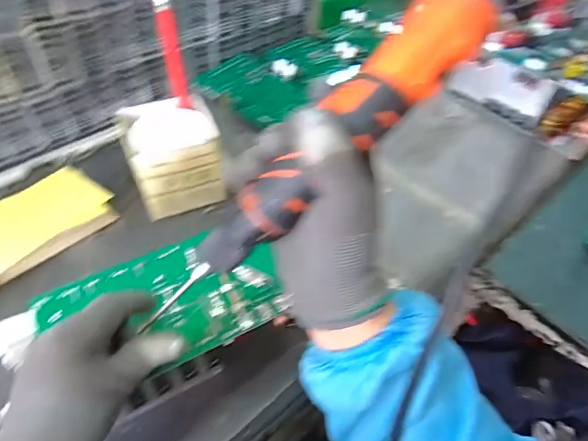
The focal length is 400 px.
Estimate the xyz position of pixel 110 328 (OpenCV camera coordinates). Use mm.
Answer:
(-133, 78, 282)

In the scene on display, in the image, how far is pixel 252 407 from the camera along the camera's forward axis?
385mm

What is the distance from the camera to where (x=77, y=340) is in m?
0.26

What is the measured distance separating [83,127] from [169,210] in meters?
0.25

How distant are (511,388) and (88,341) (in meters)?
0.76

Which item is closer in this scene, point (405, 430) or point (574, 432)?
point (405, 430)

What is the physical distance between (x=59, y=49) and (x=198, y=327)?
1.606 feet

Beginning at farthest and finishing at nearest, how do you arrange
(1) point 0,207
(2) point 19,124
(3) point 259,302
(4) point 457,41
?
(2) point 19,124 > (1) point 0,207 > (3) point 259,302 > (4) point 457,41

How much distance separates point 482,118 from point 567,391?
535 millimetres

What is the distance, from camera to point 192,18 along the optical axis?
0.70 metres

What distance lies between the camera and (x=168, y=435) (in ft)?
1.21

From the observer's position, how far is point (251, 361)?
0.41 metres

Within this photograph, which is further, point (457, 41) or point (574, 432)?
point (574, 432)

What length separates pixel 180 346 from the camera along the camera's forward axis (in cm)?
29.4

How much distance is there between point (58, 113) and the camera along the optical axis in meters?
0.63

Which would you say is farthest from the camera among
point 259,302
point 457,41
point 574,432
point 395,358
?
point 574,432

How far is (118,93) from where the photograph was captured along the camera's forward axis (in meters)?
0.69

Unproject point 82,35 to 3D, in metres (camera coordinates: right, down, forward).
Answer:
(-0.315, -0.274, 0.595)

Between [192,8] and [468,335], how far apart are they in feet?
2.60

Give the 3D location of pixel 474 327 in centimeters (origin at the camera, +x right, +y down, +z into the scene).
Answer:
(35.4, 21.1, 79.4)

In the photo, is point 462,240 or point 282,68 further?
point 282,68

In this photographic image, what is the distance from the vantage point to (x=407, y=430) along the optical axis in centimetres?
26.9

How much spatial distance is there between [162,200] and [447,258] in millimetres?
403
